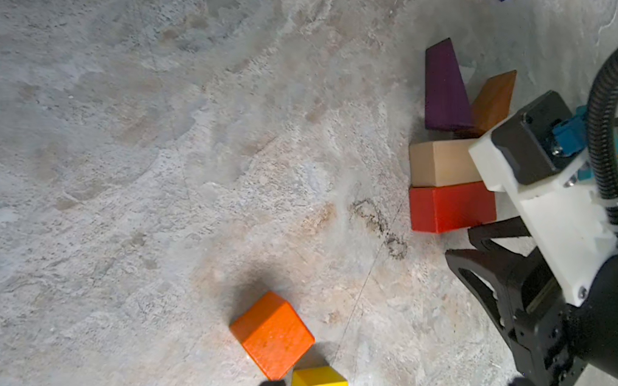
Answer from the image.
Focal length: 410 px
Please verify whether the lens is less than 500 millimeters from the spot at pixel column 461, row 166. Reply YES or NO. YES
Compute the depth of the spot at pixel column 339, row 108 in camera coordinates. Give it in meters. 0.268 meters
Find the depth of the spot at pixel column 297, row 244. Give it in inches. 10.2 inches
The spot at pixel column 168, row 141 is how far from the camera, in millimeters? 232 millimeters
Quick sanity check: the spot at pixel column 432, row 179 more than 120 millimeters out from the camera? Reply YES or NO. YES
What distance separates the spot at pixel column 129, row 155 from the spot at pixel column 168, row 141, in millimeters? 18 millimeters
